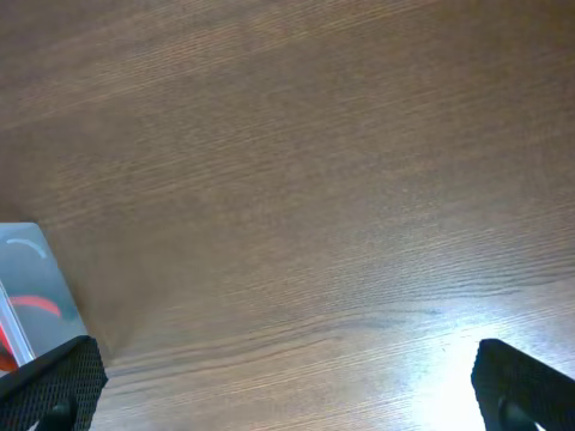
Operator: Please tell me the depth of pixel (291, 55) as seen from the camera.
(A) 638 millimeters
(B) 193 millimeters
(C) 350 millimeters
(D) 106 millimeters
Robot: (C) 350 millimeters
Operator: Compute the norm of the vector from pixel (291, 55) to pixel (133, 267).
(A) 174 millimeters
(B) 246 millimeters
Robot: (B) 246 millimeters
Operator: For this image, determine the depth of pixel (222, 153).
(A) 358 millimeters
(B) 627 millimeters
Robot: (A) 358 millimeters
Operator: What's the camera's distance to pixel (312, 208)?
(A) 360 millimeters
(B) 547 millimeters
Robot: (A) 360 millimeters
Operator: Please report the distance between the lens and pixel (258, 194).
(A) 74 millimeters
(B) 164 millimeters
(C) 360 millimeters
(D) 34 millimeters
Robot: (C) 360 millimeters
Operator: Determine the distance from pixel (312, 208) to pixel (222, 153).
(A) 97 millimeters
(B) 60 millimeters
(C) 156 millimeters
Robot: (A) 97 millimeters
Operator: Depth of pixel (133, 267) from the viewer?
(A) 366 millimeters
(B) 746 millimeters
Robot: (A) 366 millimeters
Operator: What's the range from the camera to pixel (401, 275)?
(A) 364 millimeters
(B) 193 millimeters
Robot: (A) 364 millimeters
